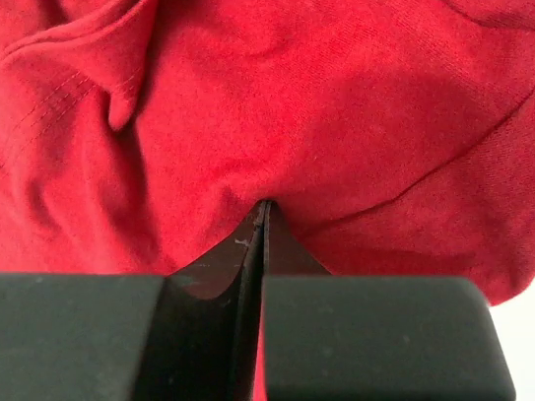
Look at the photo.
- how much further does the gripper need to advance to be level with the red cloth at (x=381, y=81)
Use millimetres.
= 15
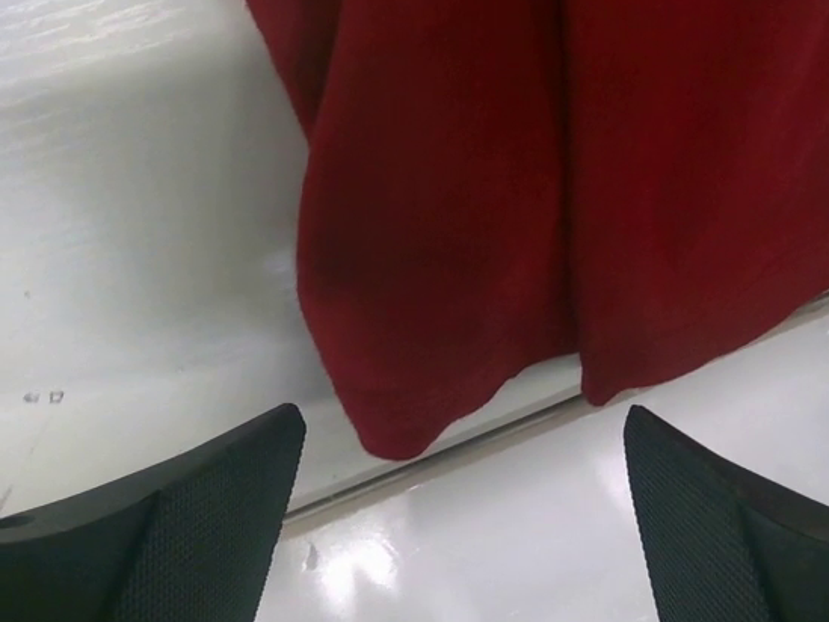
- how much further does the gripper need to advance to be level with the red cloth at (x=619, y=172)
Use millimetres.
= 42
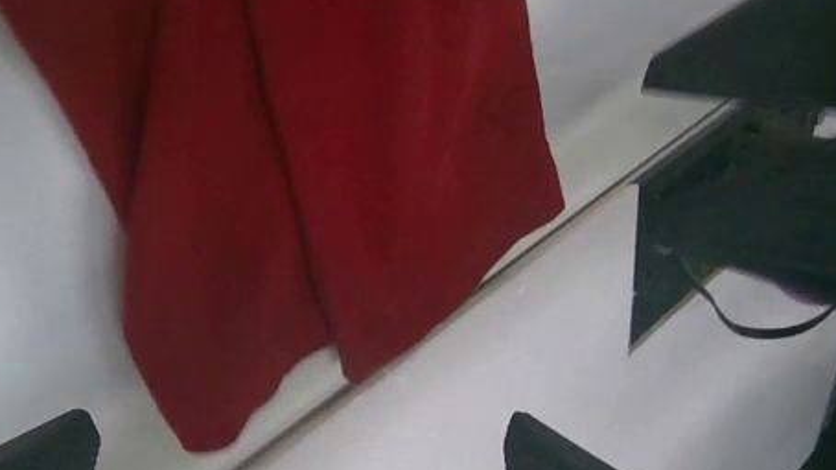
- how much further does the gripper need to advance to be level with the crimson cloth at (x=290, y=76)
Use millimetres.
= 129
